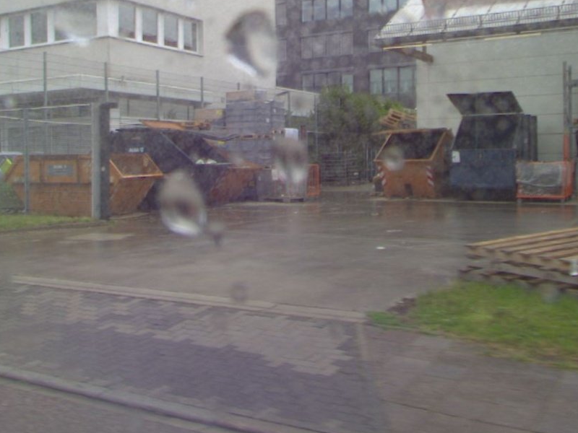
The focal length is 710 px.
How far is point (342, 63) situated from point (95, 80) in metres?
42.6

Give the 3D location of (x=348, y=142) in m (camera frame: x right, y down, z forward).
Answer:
(2.99, -3.65, 36.16)

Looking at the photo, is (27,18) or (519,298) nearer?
(519,298)

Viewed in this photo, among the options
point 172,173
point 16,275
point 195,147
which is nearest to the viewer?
point 16,275

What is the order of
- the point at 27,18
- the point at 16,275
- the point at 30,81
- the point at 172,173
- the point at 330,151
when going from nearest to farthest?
the point at 16,275 → the point at 172,173 → the point at 30,81 → the point at 27,18 → the point at 330,151

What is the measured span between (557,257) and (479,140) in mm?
15289

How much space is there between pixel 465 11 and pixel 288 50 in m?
43.6

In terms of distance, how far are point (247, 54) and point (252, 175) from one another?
47.7ft

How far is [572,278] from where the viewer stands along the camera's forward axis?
6983 millimetres

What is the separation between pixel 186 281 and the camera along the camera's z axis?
28.1 feet

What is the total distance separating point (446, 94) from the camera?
83.4 feet

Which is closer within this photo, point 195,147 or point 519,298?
point 519,298

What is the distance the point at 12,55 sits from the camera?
28.3 m

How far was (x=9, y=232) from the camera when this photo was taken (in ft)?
43.7

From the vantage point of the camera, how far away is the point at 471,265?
30.0ft

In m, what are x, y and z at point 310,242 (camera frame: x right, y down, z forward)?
(0.32, 0.39, 11.43)

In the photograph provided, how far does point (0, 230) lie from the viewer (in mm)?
13238

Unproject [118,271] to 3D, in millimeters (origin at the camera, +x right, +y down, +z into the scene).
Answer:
(-2250, 689, 9238)

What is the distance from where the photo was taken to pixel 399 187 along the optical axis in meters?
22.2

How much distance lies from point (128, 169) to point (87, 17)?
52.3ft

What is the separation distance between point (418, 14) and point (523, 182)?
8.50 metres

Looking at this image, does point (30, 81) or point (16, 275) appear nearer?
point (16, 275)

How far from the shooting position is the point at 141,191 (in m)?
17.2
